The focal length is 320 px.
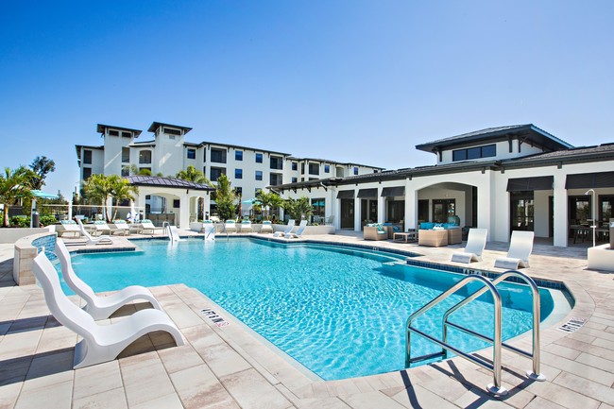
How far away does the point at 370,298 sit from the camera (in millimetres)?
7090

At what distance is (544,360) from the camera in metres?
3.30

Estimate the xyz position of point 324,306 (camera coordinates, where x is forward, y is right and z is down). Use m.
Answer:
(6.59, 0.37, 2.13)

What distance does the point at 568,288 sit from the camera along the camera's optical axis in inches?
261

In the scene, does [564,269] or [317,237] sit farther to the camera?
[317,237]

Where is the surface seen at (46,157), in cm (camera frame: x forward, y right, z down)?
(5606, -4630, -840)

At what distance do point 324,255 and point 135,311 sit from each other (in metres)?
9.42

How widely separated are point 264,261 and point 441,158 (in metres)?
15.1

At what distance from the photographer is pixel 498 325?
2662 mm

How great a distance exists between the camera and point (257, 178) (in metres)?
43.8

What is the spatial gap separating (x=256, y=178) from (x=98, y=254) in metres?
31.6

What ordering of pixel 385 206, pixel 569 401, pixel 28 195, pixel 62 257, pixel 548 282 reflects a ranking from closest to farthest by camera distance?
pixel 569 401 < pixel 62 257 < pixel 548 282 < pixel 28 195 < pixel 385 206

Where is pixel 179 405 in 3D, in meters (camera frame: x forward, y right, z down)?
(2.51, -1.01, 1.60)

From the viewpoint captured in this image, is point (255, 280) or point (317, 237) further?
point (317, 237)

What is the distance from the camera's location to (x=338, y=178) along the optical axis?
77.7ft

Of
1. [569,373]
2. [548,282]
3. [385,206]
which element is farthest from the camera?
[385,206]

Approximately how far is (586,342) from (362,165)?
48.6m

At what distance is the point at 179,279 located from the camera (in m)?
8.87

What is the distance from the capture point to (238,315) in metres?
6.02

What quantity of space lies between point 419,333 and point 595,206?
59.5 feet

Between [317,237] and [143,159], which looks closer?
[317,237]

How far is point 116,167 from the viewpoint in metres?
40.8

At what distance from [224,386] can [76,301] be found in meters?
4.20
